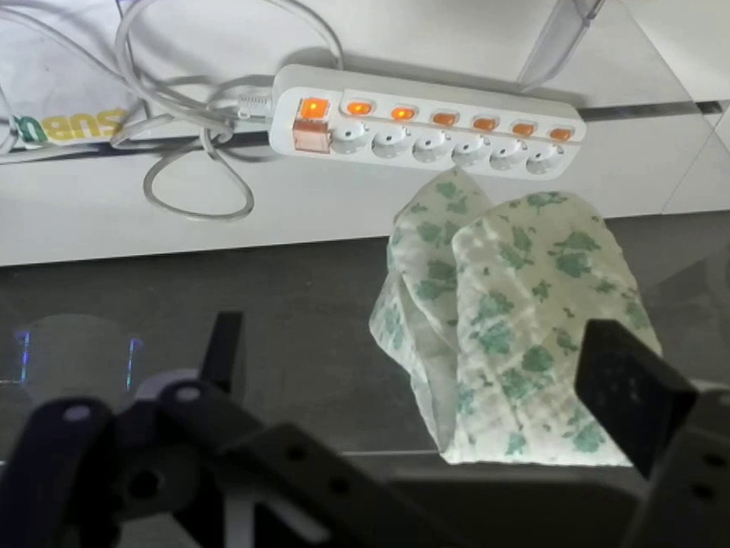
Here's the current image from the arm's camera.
Q: How far is point 549,223 from where the picture was taken?
A: Close to 11.6 in.
Q: Find the depth of point 481,153.
A: It's roughly 25.1 in from the lens.
Q: which of point 8,352 and point 260,117 does the camera see from farther away
A: Point 8,352, I'd say.
Q: For this image, is point 35,449 less than 1.8 in away from the camera? Write 1 for yes and 0 for no.
A: 0
Q: which one is more distant point 264,116 or point 729,429
A: Point 264,116 is further away.
Q: Could you work out the distance between point 729,429 and point 35,449?
A: Close to 4.6 in.
Q: what's the real distance point 549,223 to point 260,117
A: The distance is about 14.5 in.
